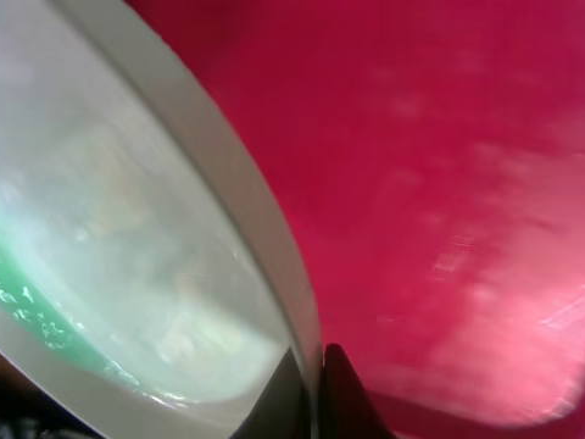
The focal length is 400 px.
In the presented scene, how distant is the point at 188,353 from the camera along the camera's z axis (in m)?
0.129

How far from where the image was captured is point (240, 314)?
11.3cm

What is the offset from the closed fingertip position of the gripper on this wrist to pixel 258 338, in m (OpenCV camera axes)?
(-0.015, -0.001, 0.018)

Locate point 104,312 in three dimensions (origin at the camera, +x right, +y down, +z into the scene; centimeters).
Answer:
(-6.3, 3.1, 13.7)

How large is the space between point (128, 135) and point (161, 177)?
0.013 m

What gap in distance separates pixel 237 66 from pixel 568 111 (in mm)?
152

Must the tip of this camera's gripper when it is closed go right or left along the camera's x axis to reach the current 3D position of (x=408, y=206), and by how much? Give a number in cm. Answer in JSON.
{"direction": "right", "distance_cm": 5.4}

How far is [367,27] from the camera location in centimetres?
17.3

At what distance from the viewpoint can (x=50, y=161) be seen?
115mm

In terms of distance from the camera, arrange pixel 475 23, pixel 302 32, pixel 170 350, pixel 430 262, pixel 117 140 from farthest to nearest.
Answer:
pixel 430 262, pixel 302 32, pixel 475 23, pixel 170 350, pixel 117 140

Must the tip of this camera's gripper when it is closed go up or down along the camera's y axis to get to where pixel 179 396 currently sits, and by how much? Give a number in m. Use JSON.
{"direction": "down", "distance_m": 0.028}

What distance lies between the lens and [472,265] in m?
0.199

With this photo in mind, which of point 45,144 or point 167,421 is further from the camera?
point 167,421

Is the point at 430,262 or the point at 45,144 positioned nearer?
the point at 45,144

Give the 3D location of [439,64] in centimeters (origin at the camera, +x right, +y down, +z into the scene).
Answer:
(6.5, -6.9, 17.0)

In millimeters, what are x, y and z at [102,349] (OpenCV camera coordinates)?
(-67, 46, 144)

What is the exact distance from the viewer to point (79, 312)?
5.55 inches

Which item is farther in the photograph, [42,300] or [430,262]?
[430,262]

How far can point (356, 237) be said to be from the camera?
0.692 ft

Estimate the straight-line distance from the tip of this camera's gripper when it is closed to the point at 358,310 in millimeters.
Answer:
139

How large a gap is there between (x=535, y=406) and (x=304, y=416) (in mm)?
214

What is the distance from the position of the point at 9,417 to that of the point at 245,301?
0.384 m

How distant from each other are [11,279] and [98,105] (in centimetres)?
8.7

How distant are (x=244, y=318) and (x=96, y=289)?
0.055 metres

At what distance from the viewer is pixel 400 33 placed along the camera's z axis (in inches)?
6.71

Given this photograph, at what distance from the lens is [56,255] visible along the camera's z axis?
13.4 cm

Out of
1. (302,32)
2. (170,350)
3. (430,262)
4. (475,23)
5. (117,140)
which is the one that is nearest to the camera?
(117,140)
